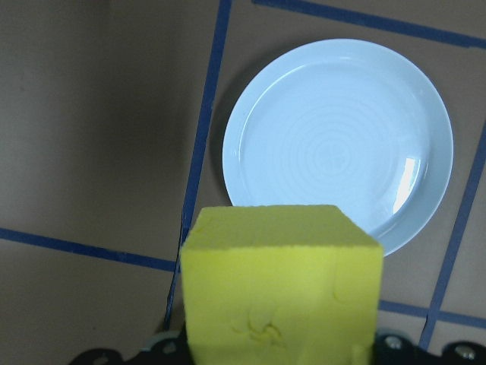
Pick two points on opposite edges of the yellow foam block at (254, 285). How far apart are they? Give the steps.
True size ≈ 5.9 cm
Edge pixels: (182, 285), (379, 285)
Size in the image = 379 - 182 = 197 px
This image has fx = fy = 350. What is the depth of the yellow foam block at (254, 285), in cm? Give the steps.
Depth = focal length * true size / size in the image = 350 * 5.9 / 197 = 10.5 cm
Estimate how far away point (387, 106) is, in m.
0.30
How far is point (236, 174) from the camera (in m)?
0.30
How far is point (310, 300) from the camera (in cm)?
10.6
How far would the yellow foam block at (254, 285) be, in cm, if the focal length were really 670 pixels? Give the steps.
Depth = focal length * true size / size in the image = 670 * 5.9 / 197 = 20.1 cm
